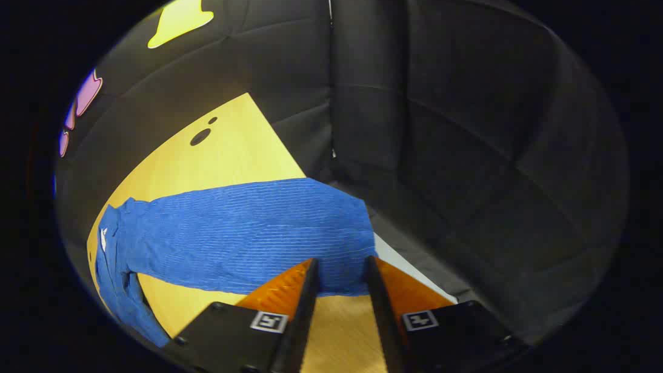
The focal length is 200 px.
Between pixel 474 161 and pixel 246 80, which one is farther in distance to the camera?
pixel 246 80

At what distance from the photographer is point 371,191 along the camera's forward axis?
808 mm

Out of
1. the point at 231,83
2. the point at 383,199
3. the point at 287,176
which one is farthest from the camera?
the point at 383,199

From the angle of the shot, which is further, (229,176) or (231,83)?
(231,83)

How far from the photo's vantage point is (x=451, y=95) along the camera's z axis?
316mm

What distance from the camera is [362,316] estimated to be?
0.373 ft

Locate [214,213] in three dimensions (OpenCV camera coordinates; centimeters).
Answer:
(-13.6, 3.4, 19.3)

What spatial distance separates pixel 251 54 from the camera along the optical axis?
35.4cm

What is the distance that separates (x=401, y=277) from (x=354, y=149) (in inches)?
26.04

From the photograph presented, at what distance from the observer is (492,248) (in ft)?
1.37

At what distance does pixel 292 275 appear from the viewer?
11.2cm

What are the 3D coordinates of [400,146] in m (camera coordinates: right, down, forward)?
(0.211, -0.141, 0.561)

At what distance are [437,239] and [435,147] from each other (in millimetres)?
407

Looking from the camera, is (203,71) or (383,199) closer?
(203,71)

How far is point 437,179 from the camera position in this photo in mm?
501

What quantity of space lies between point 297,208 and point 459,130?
1.322ft

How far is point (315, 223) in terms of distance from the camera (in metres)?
0.17

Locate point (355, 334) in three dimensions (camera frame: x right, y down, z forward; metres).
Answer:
(0.016, 0.126, 0.105)

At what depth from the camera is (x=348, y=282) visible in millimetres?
133

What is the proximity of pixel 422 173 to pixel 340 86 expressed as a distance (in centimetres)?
39.3

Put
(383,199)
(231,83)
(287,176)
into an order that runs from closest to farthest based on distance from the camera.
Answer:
(287,176) < (231,83) < (383,199)

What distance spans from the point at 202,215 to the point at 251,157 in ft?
0.34

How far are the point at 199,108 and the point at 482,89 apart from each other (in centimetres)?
65.8
